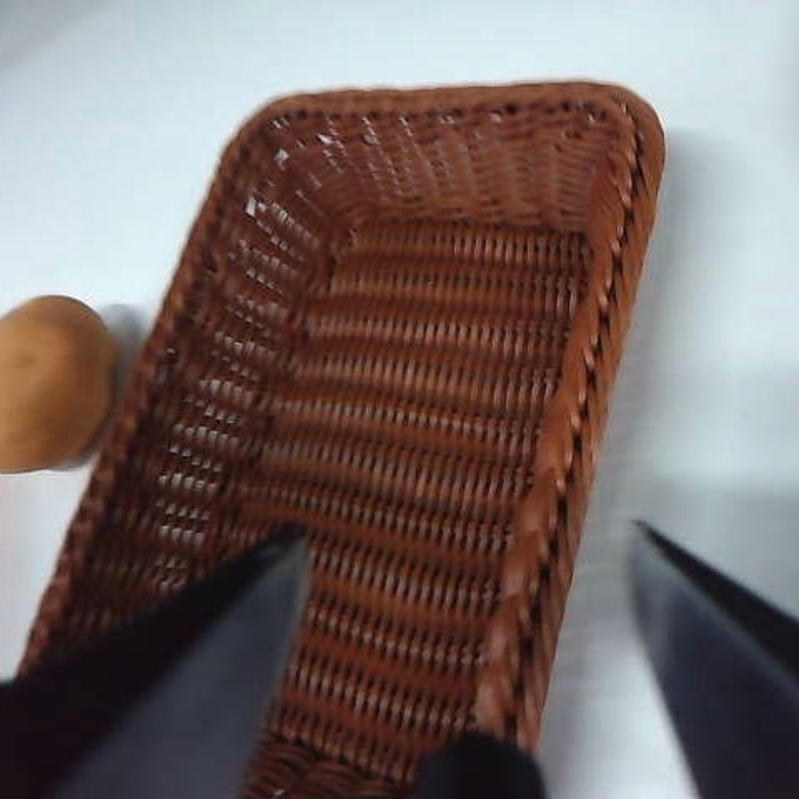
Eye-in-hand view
the tan potato L/R of the jaws: left
axial distance tip to the basket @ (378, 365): 21.8 cm
the basket left/right of gripper: left
camera depth of the tan potato: 34.0 cm
